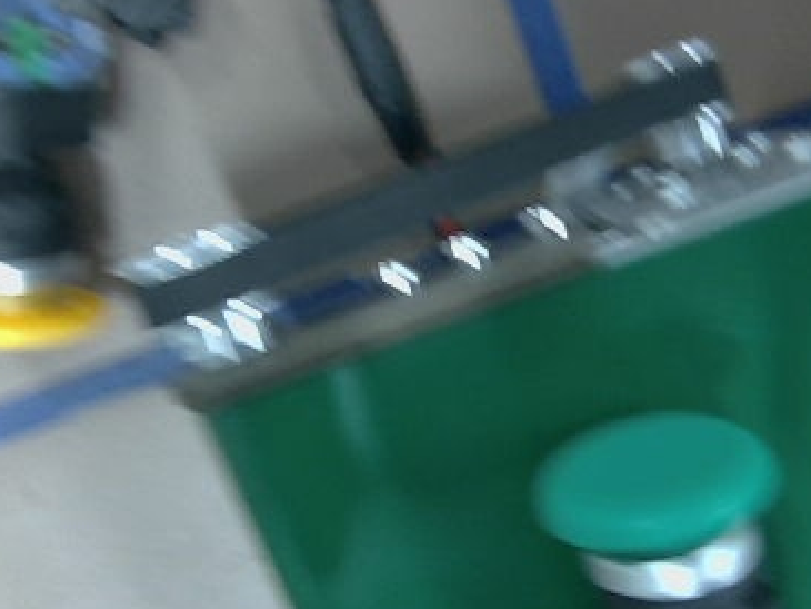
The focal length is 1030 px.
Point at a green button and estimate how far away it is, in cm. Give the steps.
Location: (645, 485)
Opposite edges: (536, 509), (776, 461)
Span in the image = sqrt((776 - 536)^2 + (509 - 461)^2) = 245 px
Real span ≈ 4.5 cm
Depth = focal length * real span / span in the image = 1030 * 4.5 / 245 = 18.9 cm
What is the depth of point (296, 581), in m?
0.195
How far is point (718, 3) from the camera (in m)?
0.242
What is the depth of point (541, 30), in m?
0.240
